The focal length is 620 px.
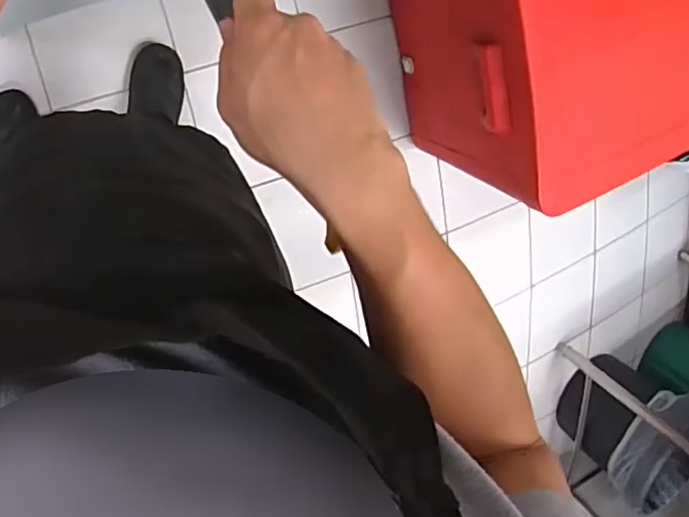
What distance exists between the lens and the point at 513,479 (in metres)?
0.326

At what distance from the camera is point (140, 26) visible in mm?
1162

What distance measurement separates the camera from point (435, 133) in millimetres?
1412

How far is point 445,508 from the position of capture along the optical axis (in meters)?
0.223

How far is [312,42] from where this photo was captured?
0.318 m

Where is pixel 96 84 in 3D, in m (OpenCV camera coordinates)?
(-0.521, -0.369, 1.194)

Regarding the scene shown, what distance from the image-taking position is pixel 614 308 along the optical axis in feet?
7.252

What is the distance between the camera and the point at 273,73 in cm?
30.5

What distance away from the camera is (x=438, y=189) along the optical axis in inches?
66.55

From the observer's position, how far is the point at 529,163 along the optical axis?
43.74 inches
